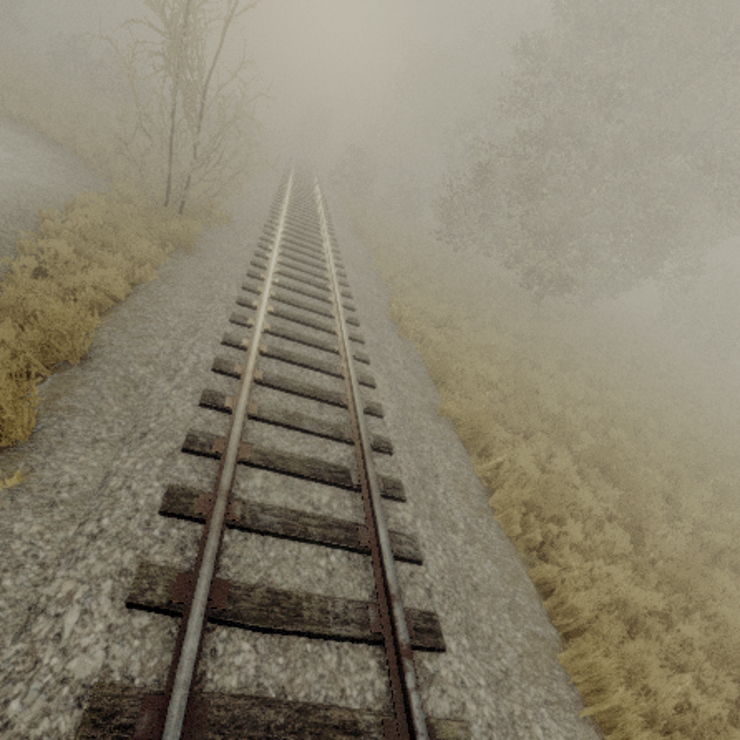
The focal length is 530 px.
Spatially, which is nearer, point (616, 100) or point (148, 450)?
point (148, 450)

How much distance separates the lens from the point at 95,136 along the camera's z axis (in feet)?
73.9

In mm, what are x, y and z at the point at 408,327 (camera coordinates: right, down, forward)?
(928, -935, 12528)

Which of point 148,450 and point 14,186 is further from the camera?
point 14,186

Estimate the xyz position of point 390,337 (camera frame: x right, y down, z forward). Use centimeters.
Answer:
(48, -68, 1209)

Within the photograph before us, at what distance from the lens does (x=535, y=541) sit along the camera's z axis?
23.3 ft

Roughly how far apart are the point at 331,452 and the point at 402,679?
3.15 metres

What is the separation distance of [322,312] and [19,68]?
31062 mm

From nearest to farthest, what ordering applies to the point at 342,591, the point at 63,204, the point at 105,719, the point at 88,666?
the point at 105,719
the point at 88,666
the point at 342,591
the point at 63,204

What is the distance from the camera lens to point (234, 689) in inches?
131

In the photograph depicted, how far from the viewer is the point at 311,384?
7991mm

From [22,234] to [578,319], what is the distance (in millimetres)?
22455

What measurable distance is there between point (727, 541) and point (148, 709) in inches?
370

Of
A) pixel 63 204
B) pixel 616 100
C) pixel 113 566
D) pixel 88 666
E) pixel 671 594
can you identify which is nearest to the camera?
pixel 88 666

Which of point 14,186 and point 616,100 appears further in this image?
point 616,100

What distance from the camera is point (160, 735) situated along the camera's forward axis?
2.86 meters

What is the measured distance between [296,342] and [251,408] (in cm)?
289

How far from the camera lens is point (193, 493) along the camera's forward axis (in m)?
4.83

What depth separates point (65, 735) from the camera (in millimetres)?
2783

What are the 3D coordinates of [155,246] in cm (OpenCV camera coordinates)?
(-444, -251, 1145)

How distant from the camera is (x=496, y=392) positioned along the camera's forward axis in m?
12.0
